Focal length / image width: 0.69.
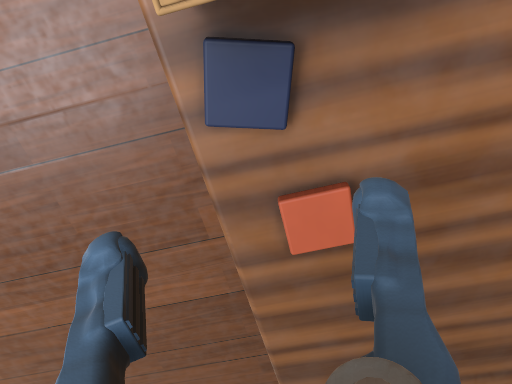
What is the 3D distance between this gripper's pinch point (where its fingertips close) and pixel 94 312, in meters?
0.05

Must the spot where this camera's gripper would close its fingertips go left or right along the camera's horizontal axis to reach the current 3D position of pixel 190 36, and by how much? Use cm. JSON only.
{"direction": "left", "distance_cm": 4.1}

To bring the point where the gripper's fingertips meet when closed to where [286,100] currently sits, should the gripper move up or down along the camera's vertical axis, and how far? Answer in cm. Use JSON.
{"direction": "up", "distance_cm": 7.9}

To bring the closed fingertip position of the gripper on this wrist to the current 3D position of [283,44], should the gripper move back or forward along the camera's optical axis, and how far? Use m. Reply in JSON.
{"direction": "forward", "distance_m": 0.116}

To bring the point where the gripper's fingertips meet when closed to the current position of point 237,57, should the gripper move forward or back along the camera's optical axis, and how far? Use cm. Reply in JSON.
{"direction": "forward", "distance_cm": 11.9}

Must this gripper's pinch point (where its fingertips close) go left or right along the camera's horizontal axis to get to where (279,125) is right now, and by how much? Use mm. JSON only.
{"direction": "right", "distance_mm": 22}

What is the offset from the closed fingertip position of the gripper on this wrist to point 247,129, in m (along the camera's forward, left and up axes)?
(0.158, 0.003, 0.062)

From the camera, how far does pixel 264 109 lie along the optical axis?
26.0 cm

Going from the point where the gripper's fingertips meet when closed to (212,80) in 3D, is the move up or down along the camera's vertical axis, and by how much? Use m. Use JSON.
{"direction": "up", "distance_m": 0.091}

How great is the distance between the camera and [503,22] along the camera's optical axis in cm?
24.4

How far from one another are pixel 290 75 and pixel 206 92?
6.0 centimetres

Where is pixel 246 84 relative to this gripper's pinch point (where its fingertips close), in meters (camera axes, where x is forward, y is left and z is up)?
(0.128, 0.003, 0.089)

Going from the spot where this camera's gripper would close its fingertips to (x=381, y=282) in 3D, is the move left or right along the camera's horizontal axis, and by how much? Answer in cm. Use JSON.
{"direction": "right", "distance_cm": 3.2}

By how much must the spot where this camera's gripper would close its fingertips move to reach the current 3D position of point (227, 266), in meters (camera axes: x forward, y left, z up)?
(1.227, 0.104, -0.269)

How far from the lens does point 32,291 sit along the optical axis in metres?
1.40

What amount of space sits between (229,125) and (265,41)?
64 millimetres

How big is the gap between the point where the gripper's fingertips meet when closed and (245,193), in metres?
0.19

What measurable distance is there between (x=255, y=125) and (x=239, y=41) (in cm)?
5.9

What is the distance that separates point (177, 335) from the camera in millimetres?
1549

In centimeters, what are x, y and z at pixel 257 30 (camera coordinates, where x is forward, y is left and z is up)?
(24.4, -0.1, 11.1)
